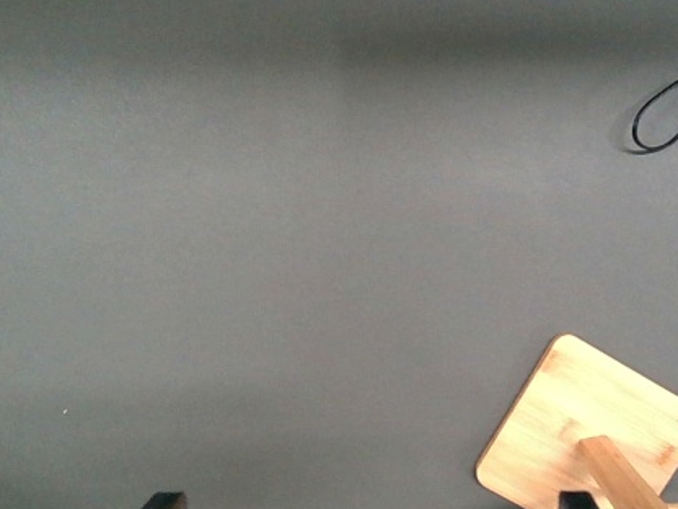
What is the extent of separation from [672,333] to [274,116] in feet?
1.335

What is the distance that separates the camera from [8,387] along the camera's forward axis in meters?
0.607

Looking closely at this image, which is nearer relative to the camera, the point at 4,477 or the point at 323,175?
the point at 323,175

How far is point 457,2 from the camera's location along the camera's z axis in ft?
1.797

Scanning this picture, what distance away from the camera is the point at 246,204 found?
0.575m

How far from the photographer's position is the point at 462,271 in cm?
55.9

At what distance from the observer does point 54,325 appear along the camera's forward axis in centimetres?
59.9

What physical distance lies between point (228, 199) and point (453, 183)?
200 millimetres

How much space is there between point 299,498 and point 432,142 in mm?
349

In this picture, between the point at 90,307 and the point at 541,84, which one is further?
the point at 90,307

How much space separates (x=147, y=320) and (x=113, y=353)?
4.5 cm

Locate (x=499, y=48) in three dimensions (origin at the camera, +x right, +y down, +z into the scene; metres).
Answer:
(0.140, -0.179, 0.546)

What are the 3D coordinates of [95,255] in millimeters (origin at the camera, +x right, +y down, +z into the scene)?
(-217, 2, 592)

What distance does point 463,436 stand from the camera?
1.859ft

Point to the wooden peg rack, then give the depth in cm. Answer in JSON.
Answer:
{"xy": [592, 429], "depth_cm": 54.4}

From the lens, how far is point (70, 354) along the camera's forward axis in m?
0.599

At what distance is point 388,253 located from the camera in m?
0.565

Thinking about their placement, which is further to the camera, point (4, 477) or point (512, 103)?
point (4, 477)
